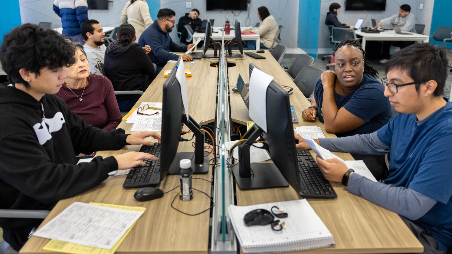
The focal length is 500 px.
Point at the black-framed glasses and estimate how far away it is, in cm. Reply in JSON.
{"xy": [395, 86], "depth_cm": 144.4}
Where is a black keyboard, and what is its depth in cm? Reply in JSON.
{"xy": [312, 178], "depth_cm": 153.2}
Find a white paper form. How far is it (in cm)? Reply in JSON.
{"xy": [90, 225], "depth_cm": 131.2}
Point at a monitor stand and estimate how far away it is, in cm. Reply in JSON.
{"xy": [257, 169], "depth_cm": 161.0}
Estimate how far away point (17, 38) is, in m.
1.387
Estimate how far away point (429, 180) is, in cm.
133.6
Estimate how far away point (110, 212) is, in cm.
136.9
